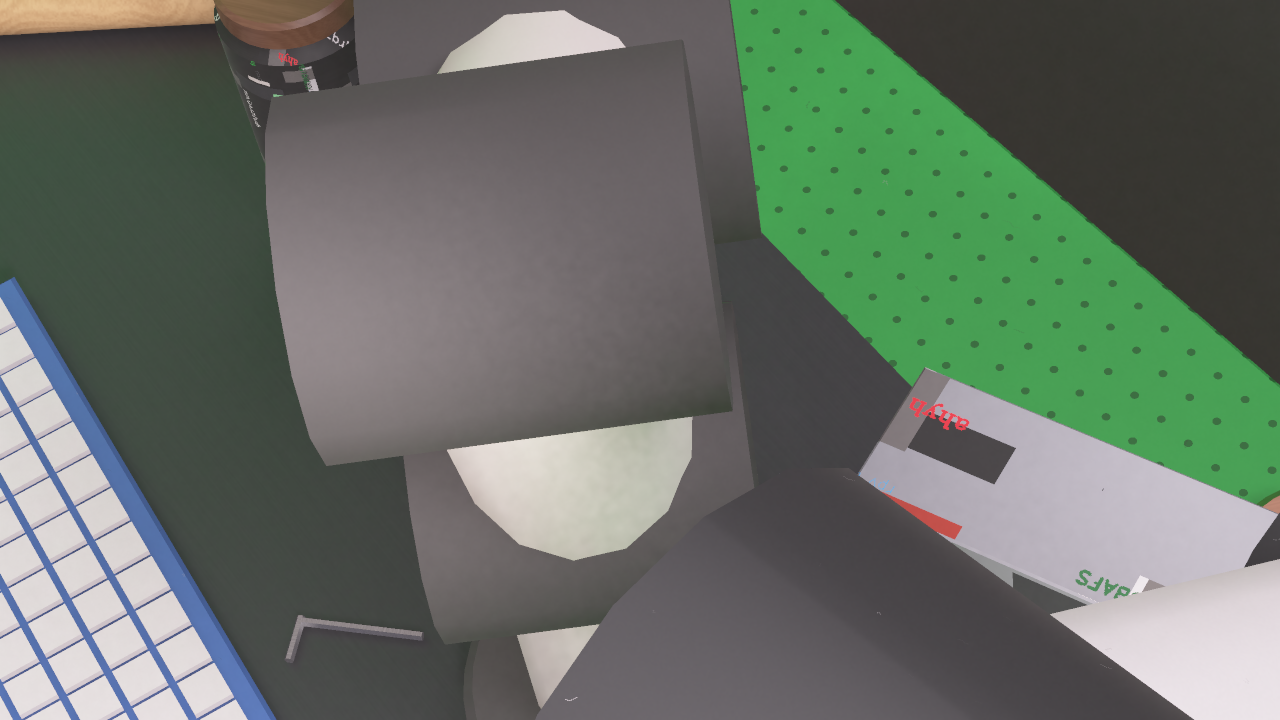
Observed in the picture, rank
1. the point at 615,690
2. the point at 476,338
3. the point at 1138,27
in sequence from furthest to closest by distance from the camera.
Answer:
the point at 1138,27 > the point at 476,338 > the point at 615,690

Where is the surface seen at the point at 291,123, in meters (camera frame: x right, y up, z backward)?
(-0.089, 0.061, -0.790)

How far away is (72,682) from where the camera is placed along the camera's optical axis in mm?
1175

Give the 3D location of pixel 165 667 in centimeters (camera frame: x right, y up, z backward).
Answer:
(-18.2, -11.8, -117.8)

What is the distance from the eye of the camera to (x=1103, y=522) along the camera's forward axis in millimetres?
957

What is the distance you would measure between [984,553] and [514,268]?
24.7 centimetres

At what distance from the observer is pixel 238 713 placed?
115.9 cm

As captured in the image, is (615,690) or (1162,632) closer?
(615,690)

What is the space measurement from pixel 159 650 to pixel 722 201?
0.38 meters

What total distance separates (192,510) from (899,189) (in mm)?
320

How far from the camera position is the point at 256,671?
1.19 meters

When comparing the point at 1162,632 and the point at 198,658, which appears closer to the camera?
the point at 1162,632

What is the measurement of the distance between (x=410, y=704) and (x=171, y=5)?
1.195 ft

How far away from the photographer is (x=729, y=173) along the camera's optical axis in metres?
0.89

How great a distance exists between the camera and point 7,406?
125.2 cm

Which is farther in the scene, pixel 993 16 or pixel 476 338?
pixel 993 16

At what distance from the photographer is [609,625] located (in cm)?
48.2

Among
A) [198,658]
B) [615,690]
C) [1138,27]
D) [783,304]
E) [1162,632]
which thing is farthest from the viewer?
[1138,27]

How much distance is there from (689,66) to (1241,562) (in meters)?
0.23

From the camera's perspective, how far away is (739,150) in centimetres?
88.4

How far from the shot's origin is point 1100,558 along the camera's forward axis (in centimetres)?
95.0

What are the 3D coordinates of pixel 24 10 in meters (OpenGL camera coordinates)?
(-0.274, 0.155, -1.367)

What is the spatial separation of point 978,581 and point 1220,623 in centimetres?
8.2
